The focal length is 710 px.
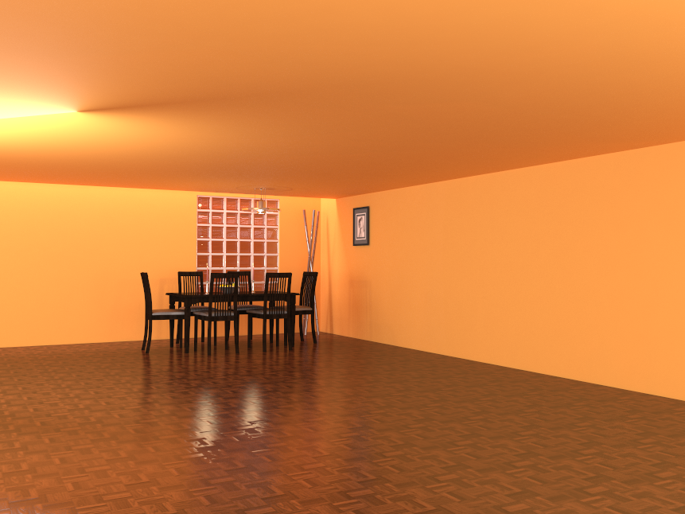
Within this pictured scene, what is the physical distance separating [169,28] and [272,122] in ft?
5.46

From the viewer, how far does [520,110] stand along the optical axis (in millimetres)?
3718

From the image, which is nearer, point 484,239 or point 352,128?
point 352,128

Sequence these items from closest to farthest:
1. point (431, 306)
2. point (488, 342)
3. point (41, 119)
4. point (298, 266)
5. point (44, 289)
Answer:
point (41, 119) < point (488, 342) < point (431, 306) < point (44, 289) < point (298, 266)

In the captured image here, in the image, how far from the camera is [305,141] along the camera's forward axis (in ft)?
15.5

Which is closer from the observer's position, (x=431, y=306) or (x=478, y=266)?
(x=478, y=266)

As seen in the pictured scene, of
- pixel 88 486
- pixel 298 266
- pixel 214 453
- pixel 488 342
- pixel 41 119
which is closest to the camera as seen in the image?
pixel 88 486

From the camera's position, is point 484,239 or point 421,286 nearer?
point 484,239

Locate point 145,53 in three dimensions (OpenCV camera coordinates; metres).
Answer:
(-0.77, -0.79, 2.75)

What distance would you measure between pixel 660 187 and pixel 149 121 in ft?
11.1

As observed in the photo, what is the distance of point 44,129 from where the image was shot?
4341 millimetres

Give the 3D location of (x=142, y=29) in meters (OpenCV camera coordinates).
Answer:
(-0.70, -0.80, 2.47)

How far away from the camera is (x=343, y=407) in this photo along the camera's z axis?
4.41m

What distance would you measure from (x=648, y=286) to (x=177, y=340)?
503 centimetres

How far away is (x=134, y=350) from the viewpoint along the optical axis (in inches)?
287

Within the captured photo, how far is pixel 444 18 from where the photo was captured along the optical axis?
2.33 m

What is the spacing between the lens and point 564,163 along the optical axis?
5.55 m

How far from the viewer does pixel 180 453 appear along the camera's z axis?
335 centimetres

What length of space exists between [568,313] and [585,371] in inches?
18.0

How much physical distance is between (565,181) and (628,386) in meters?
1.64

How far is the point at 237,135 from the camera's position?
14.8ft

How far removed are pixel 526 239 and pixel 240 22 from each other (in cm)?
407

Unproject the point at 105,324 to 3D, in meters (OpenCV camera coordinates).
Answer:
(-2.67, 0.76, 8.02)
